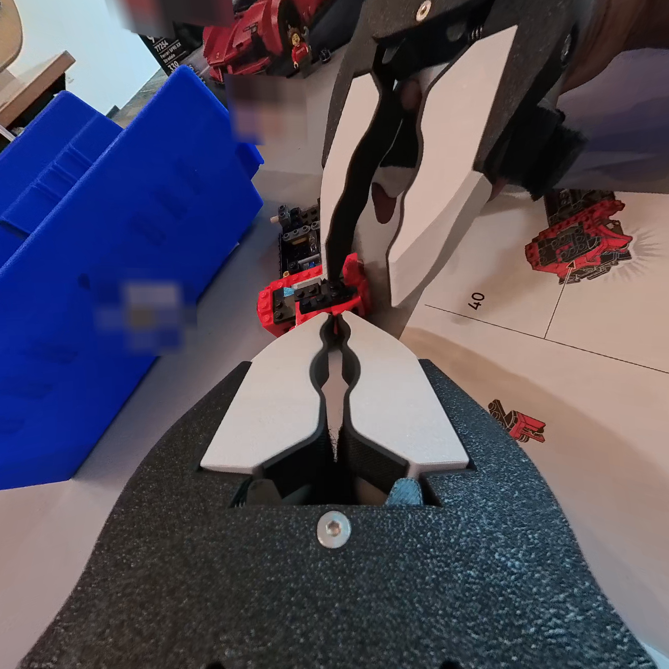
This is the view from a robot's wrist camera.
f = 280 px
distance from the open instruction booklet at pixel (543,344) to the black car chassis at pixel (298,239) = 0.17 m
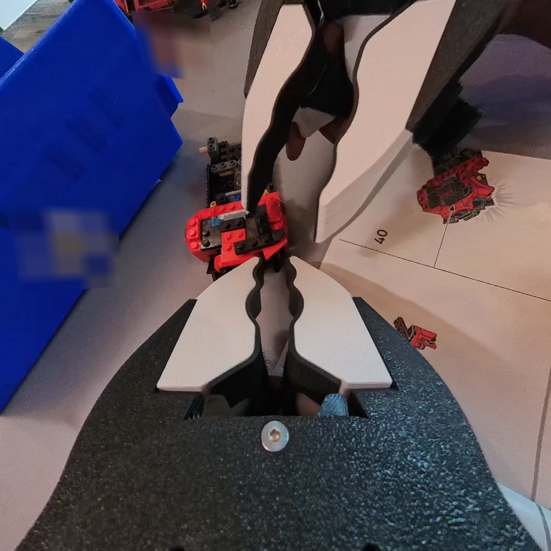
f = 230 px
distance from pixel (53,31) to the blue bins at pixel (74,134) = 0.05 m
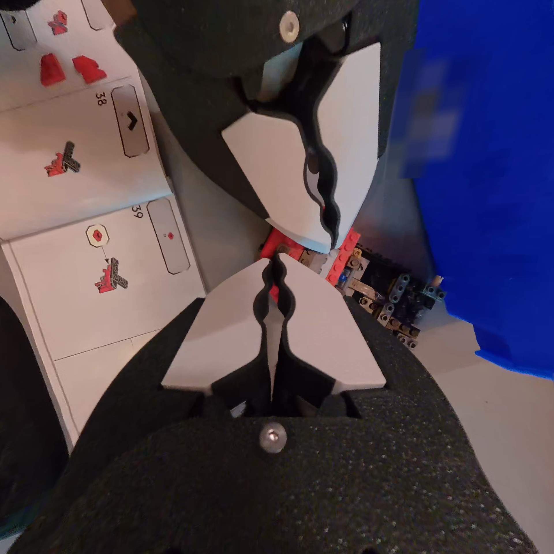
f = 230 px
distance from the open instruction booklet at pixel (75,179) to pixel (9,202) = 0.05 m
